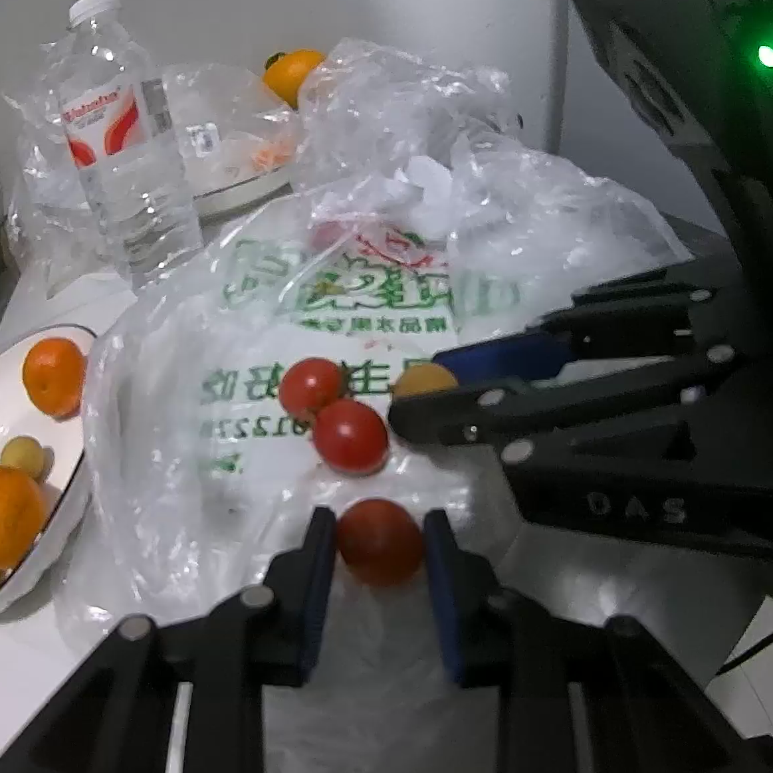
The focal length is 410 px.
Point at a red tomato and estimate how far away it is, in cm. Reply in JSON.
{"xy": [377, 538], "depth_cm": 11.1}
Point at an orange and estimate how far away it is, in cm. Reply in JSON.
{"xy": [52, 373], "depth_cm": 15.1}
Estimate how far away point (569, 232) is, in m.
0.203
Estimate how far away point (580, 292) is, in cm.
14.1
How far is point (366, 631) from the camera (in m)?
0.115
